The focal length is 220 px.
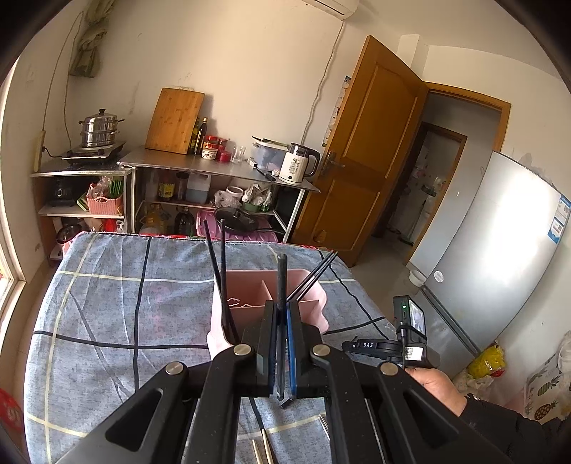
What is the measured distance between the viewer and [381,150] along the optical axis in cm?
145.4

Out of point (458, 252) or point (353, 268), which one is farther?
point (353, 268)

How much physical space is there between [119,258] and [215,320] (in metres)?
0.303

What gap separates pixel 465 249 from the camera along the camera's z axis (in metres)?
0.735

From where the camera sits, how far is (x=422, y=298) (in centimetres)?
92.7

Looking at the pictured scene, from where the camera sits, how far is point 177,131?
1.161 m

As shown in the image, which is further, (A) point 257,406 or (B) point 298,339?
(A) point 257,406

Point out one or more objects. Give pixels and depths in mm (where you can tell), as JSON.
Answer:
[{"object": "blue checked tablecloth", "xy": [107, 303], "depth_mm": 291}, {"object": "pink utensil holder", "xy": [249, 285], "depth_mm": 303}, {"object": "single black chopstick", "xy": [282, 282]}]

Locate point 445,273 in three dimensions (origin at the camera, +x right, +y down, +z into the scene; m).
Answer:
(0.767, 0.109, 0.824)

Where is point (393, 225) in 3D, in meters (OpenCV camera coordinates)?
(1.851, -0.415, 3.349)

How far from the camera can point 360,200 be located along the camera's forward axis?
168.1cm

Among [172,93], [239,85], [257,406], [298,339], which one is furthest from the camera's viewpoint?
[239,85]

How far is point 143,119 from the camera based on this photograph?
1.061 m

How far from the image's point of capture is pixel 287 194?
1.624m

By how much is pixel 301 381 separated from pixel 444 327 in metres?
1.086

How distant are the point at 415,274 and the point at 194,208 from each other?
255.9 centimetres

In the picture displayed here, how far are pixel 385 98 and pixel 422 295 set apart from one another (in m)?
1.357

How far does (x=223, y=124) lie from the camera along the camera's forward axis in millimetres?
1312
